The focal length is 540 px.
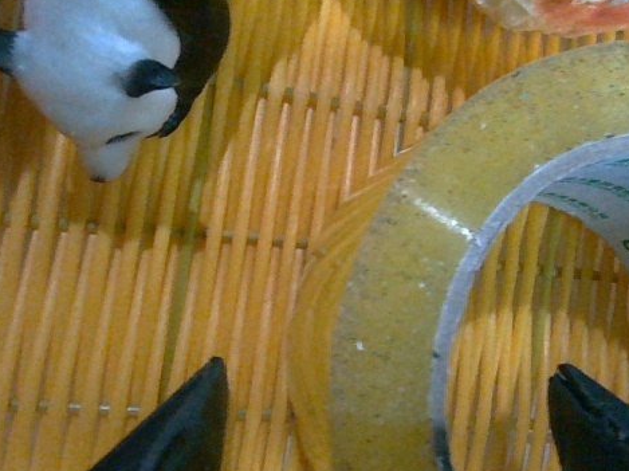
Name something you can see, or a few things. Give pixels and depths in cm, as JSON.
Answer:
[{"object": "panda toy", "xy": [109, 47], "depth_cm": 8.4}]

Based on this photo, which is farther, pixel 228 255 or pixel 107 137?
pixel 228 255

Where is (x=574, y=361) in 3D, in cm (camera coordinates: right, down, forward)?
(6.6, 3.2, 13.2)

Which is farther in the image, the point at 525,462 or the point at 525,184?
the point at 525,462

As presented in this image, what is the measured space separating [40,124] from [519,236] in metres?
0.12

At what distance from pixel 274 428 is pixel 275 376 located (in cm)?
1.2

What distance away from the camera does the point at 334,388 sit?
7.1cm

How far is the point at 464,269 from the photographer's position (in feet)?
0.25

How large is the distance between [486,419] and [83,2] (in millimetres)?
118

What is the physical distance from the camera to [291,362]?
117 millimetres

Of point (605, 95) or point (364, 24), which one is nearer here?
point (605, 95)

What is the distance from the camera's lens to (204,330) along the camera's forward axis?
120 millimetres

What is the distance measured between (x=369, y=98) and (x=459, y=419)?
0.265 feet

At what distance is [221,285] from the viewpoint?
0.12 m

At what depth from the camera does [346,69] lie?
13.3cm

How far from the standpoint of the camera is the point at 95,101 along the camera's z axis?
0.09 m

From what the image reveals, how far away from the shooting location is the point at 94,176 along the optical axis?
4.05 inches

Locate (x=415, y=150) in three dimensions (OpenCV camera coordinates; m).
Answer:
(0.015, -0.012, 0.078)
